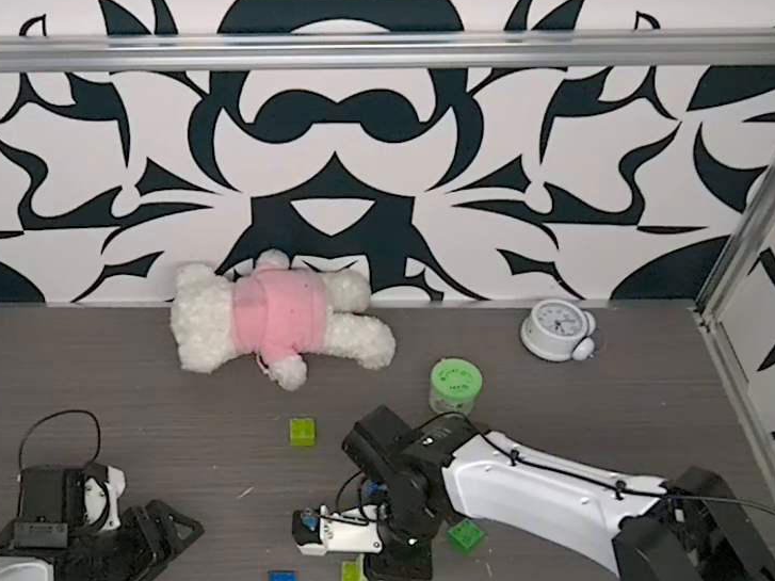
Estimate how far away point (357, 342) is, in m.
1.129
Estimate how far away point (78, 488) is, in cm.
78.1
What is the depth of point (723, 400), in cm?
113.0
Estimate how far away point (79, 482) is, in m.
0.783
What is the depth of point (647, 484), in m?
0.563
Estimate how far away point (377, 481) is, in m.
0.793
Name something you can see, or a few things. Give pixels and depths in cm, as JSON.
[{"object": "white plush teddy pink shirt", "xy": [280, 316], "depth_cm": 109.6}, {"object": "white alarm clock", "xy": [552, 328], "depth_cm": 115.9}]
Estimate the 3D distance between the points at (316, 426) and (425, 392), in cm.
16.2
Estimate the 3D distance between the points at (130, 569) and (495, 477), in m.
0.403
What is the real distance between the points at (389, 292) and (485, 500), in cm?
65.9
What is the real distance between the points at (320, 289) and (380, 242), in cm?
14.1
